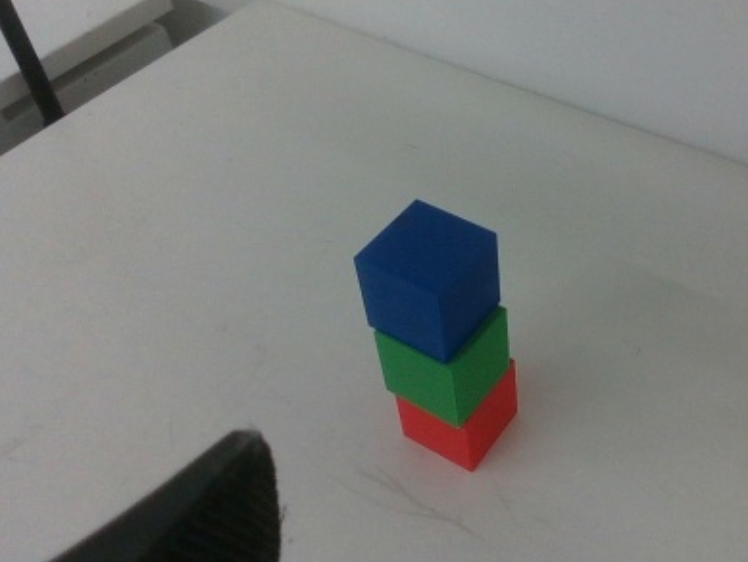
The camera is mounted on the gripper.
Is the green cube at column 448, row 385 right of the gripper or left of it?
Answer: left
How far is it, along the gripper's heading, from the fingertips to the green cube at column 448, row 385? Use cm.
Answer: 28.9
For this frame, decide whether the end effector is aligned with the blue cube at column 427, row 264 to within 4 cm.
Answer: No.
